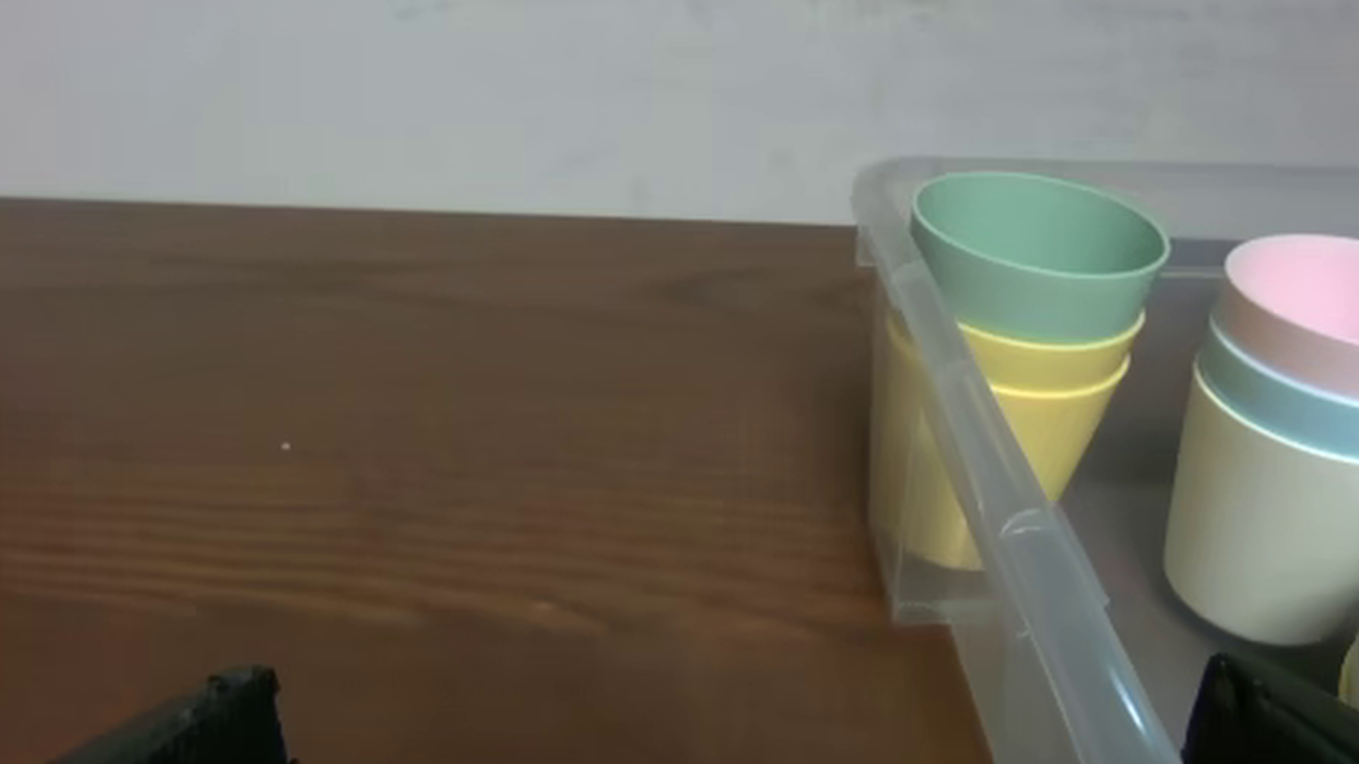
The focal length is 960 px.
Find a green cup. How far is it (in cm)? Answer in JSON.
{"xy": [1000, 226], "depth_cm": 31.5}
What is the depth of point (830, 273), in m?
0.56
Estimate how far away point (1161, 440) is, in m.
0.39
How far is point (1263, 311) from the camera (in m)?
0.26
